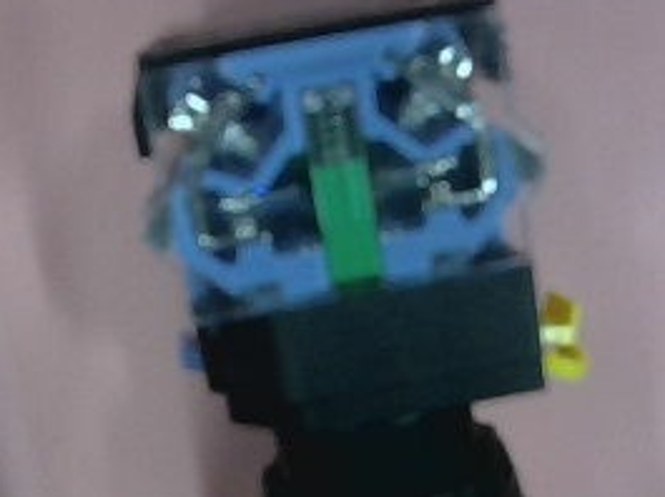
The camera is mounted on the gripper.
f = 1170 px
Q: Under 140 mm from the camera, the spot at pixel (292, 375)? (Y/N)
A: Y
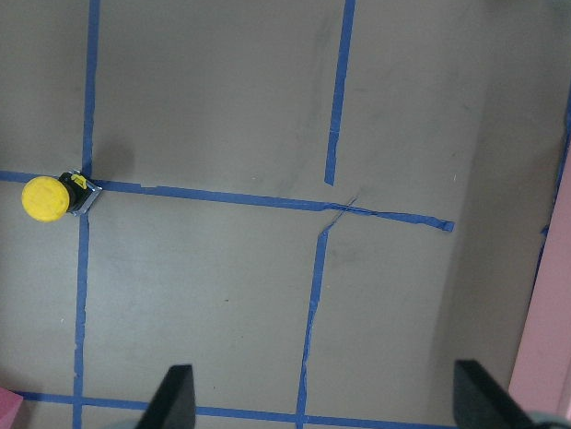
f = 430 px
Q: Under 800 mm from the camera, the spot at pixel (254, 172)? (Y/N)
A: Y
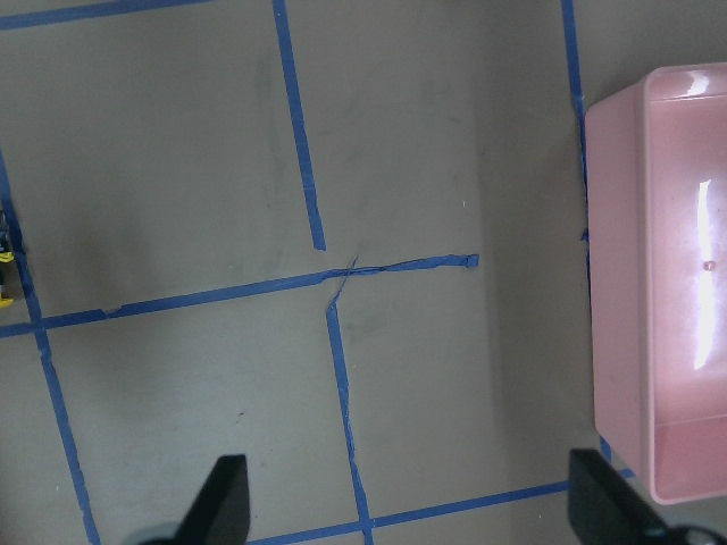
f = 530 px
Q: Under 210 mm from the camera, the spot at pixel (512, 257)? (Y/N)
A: N
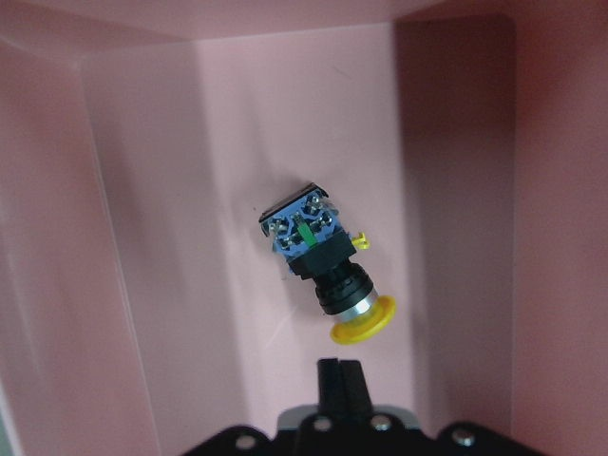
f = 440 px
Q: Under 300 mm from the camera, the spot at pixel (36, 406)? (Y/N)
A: Y
